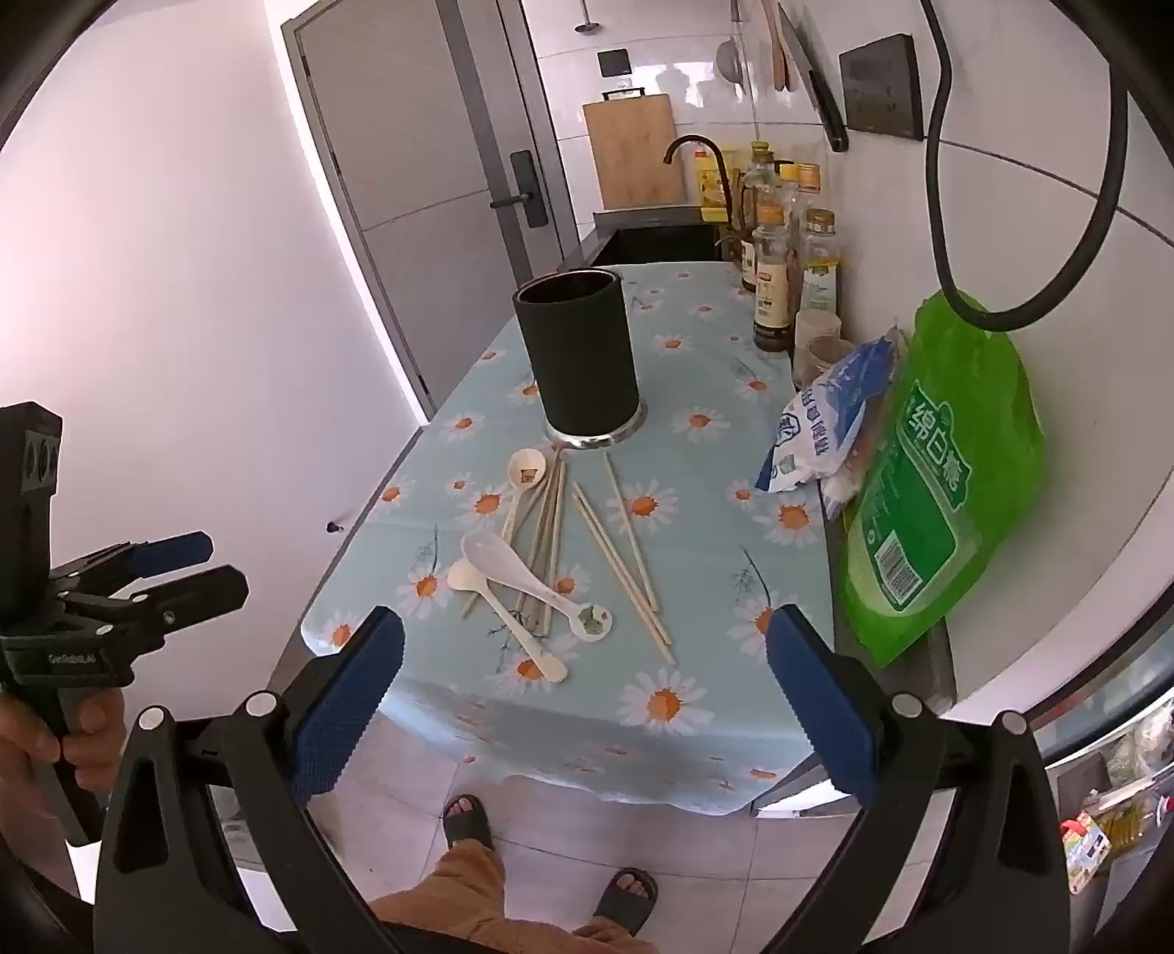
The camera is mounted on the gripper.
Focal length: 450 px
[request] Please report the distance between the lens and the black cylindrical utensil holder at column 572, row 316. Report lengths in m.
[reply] 0.380 metres.
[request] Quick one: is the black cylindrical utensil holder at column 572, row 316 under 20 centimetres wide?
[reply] Yes.
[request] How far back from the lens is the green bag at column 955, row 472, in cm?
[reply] 17.5 centimetres.
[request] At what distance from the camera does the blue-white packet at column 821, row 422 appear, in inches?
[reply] 14.2 inches.
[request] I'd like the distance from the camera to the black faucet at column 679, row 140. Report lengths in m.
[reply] 0.862 metres.
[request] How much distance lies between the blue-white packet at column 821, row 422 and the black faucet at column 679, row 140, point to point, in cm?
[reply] 95.3 centimetres.
